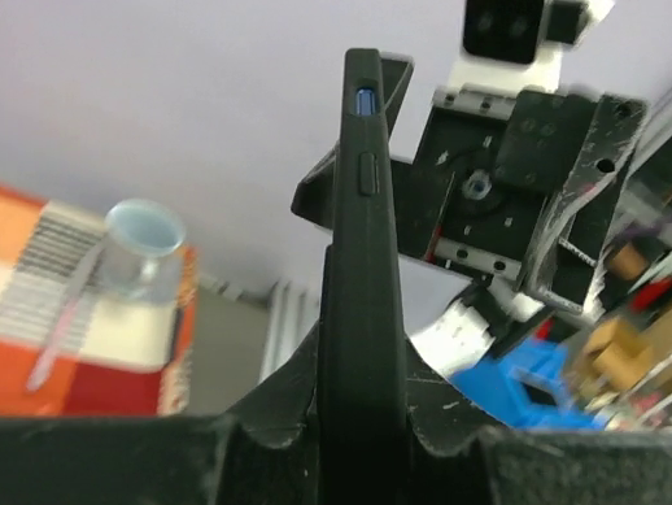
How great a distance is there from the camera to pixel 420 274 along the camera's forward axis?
0.812m

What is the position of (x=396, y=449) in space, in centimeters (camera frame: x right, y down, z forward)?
(0.9, 2.9, 7.3)

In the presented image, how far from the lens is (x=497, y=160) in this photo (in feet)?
0.825

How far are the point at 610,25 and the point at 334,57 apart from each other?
0.330m

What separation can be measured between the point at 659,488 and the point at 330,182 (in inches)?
7.56

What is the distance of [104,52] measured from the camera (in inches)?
23.99

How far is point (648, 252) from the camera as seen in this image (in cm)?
136.1

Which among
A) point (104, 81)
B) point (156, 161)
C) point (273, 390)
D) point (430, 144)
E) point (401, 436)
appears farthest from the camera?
point (156, 161)

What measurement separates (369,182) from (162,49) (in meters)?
0.589

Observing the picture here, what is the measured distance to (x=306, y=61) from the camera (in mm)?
616

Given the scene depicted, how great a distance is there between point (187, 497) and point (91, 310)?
0.635m

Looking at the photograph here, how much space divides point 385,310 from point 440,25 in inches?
23.25

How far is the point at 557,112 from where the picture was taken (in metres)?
0.243

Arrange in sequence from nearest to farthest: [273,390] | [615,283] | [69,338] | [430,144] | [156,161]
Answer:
[273,390] → [430,144] → [69,338] → [156,161] → [615,283]

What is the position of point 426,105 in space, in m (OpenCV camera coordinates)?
(0.116, -0.187, 0.647)

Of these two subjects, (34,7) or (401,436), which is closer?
(401,436)

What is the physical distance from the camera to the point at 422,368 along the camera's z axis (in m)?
0.101

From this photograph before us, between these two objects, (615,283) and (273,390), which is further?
(615,283)

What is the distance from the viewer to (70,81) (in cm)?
62.9

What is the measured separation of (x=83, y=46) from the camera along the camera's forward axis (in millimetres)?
605

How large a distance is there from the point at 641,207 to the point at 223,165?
2.271 feet

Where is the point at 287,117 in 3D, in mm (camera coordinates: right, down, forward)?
(-62, -173, 657)

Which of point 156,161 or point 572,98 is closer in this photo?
point 572,98
